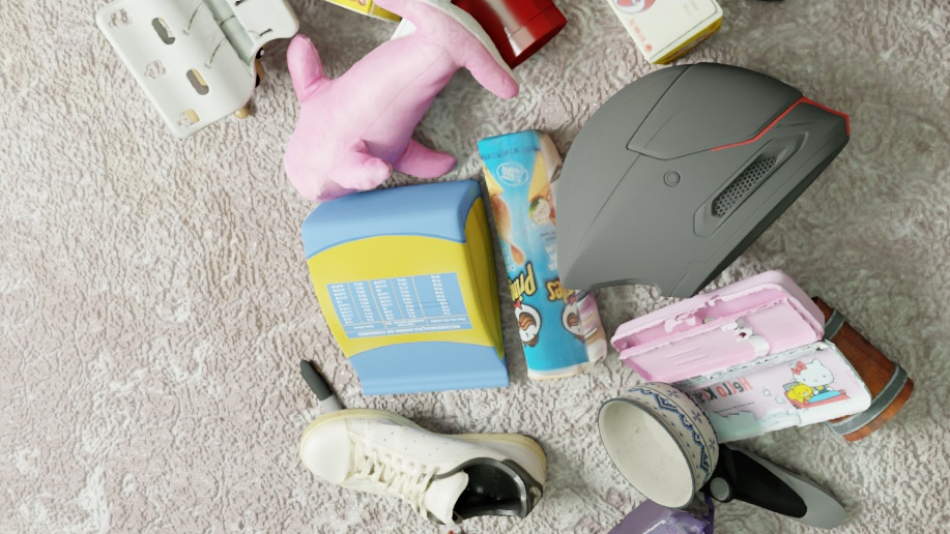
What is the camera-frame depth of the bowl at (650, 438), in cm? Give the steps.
Opposite edges: (608, 399), (700, 490)
True size across the view ≈ 11.7 cm
Size in pixels = sqrt((700 - 608)^2 + (490 - 399)^2) = 129 px
Focal length ≈ 950 px
Distance = focal length * true size / size in pixels = 950 * 11.7 / 129 = 86.2 cm
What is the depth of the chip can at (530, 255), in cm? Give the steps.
Opposite edges: (514, 132), (571, 375)
True size across the view ≈ 23.2 cm
Size in pixels = sqrt((571 - 514)^2 + (375 - 132)^2) = 250 px
Distance = focal length * true size / size in pixels = 950 * 23.2 / 250 = 88.2 cm
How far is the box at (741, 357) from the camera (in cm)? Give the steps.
Opposite edges: (637, 374), (823, 311)
True size across the view ≈ 17.4 cm
Size in pixels = sqrt((823 - 637)^2 + (374 - 311)^2) = 196 px
Distance = focal length * true size / size in pixels = 950 * 17.4 / 196 = 84.3 cm
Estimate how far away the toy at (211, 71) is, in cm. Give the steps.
Opposite edges: (199, 7), (199, 129)
True size across the view ≈ 11.6 cm
Size in pixels = 129 - 7 = 122 px
Distance = focal length * true size / size in pixels = 950 * 11.6 / 122 = 90.3 cm
